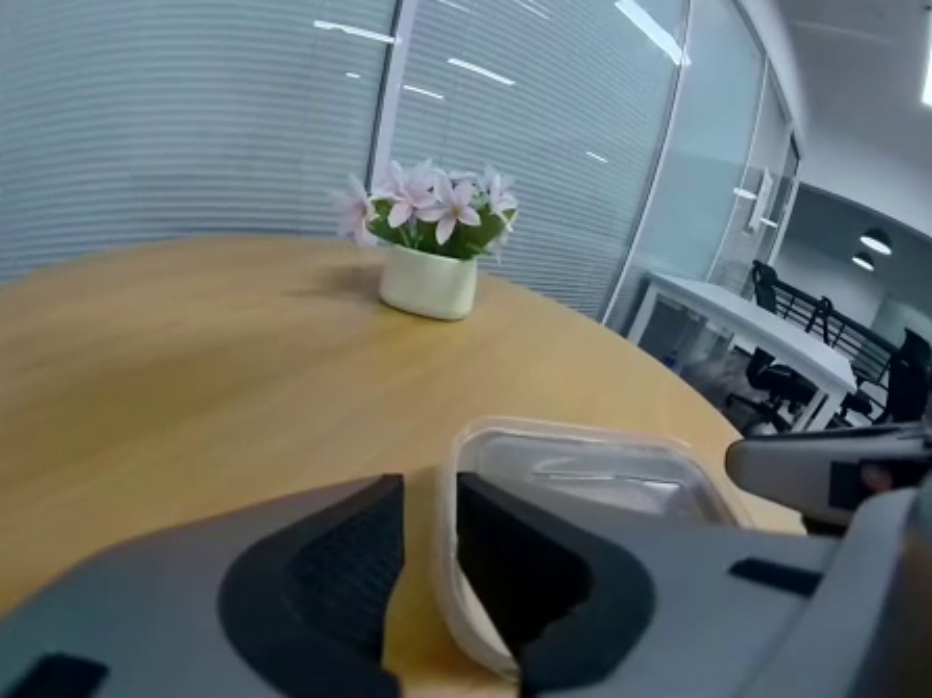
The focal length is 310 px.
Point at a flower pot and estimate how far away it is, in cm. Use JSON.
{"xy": [422, 284], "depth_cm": 37.1}
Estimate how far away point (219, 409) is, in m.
0.187
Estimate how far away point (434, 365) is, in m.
0.290
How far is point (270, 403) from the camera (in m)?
0.205
